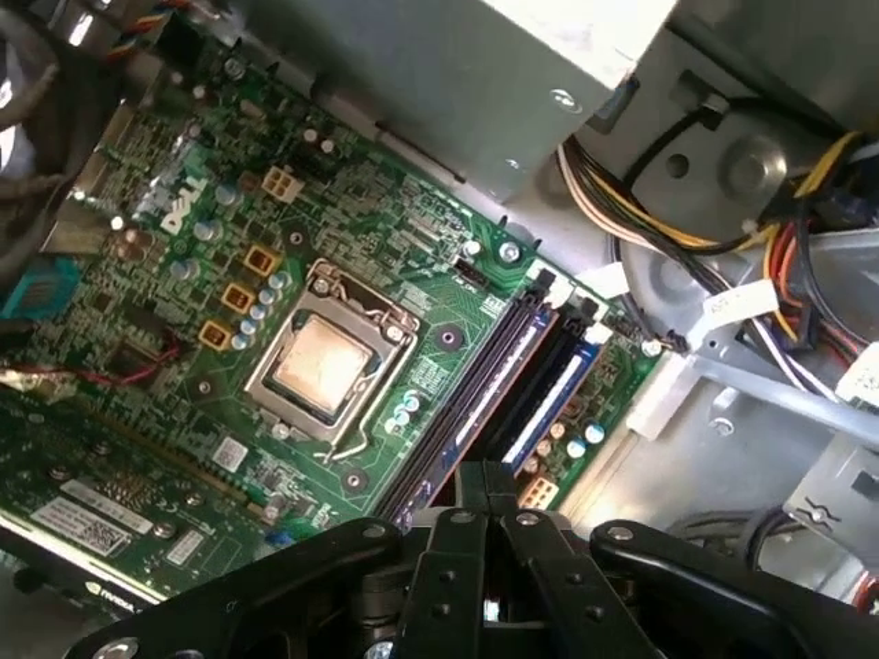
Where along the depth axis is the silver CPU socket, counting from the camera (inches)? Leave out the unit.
8.8
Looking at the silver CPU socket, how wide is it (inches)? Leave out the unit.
2.0
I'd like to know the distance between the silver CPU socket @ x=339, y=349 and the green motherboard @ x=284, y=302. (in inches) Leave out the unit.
1.2
